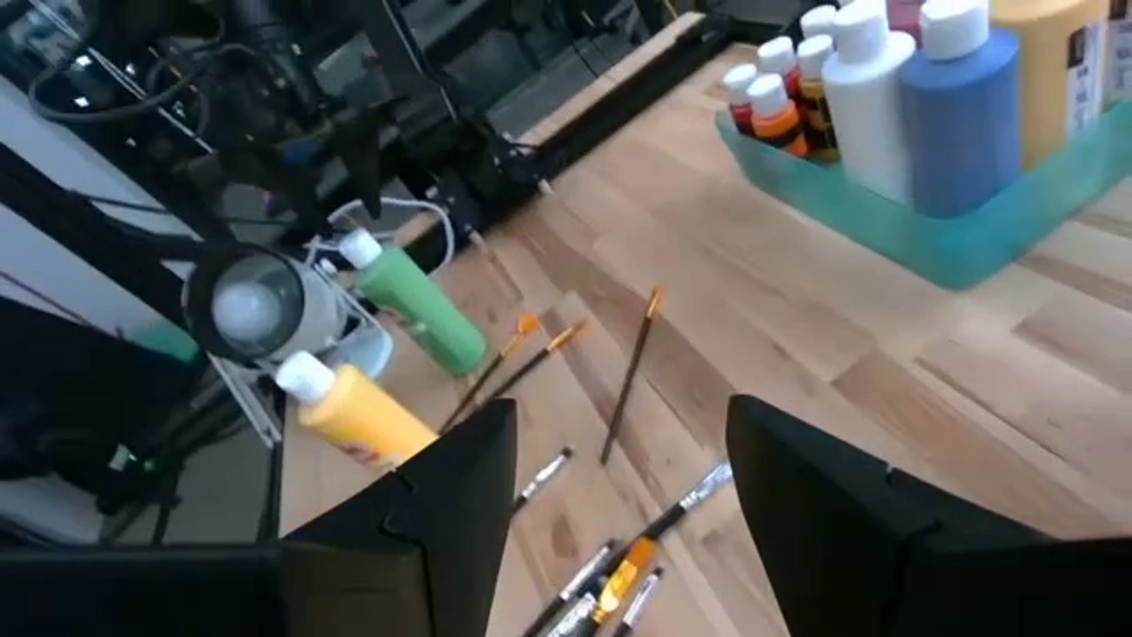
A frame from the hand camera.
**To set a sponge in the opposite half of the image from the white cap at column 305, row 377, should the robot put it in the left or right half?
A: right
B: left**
A

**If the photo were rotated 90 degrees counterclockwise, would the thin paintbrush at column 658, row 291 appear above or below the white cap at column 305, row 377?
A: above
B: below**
A

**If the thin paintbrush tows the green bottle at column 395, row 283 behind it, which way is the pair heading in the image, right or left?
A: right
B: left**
A

